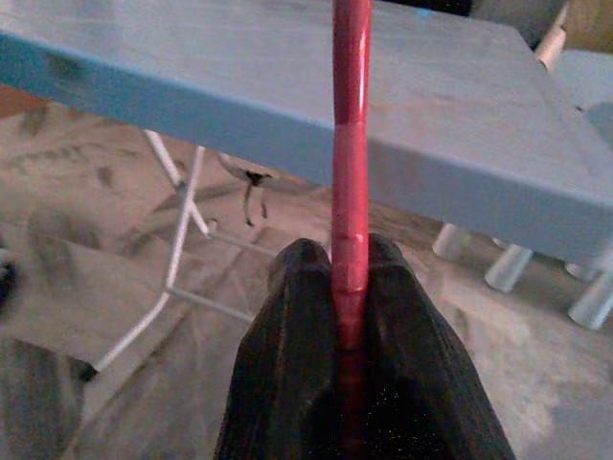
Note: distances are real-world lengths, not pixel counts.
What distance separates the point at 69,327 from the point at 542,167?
1.002m

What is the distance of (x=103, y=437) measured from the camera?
2.442 feet

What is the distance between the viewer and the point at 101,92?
0.767ft

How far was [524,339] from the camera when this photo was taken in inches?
41.14

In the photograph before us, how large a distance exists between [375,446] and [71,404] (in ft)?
3.031

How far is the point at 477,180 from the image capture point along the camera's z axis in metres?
0.193

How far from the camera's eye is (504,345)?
3.345ft

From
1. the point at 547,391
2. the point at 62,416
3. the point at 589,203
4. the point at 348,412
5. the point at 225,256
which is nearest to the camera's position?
the point at 348,412

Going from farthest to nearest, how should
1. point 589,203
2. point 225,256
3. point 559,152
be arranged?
point 225,256 > point 559,152 > point 589,203

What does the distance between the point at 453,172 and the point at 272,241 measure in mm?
1040

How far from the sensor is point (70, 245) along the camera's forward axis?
108.6cm

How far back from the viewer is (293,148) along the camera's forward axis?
20.8 centimetres

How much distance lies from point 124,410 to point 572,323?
119.2cm

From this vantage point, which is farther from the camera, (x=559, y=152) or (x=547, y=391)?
(x=547, y=391)

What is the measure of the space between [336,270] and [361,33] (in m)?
0.047

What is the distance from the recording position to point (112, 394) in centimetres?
80.1

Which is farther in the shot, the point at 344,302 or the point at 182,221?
the point at 182,221

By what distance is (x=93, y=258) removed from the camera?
1062 mm

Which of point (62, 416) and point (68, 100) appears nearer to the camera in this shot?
point (68, 100)

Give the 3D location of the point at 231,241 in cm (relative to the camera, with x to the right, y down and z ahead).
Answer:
(-23.3, 5.1, 118.2)

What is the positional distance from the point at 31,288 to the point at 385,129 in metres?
1.059

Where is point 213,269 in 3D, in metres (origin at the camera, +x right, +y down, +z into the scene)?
(-0.268, 0.128, 1.098)

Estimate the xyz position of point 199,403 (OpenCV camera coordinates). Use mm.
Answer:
(-227, 375, 810)
